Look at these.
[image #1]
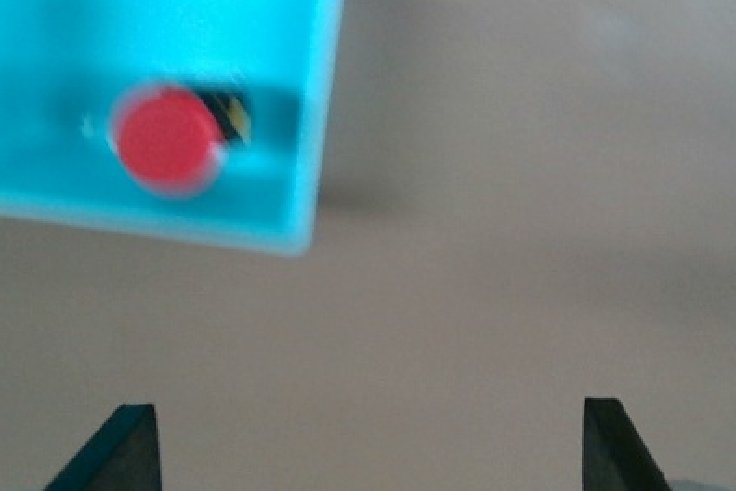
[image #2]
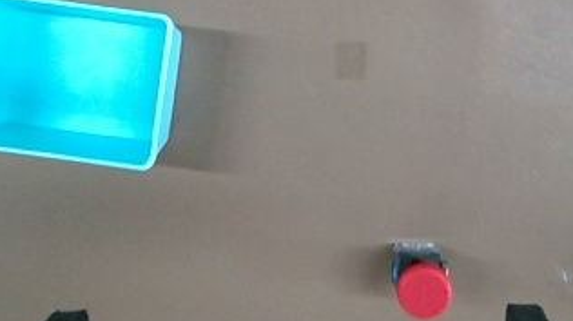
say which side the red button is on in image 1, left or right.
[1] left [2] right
[1]
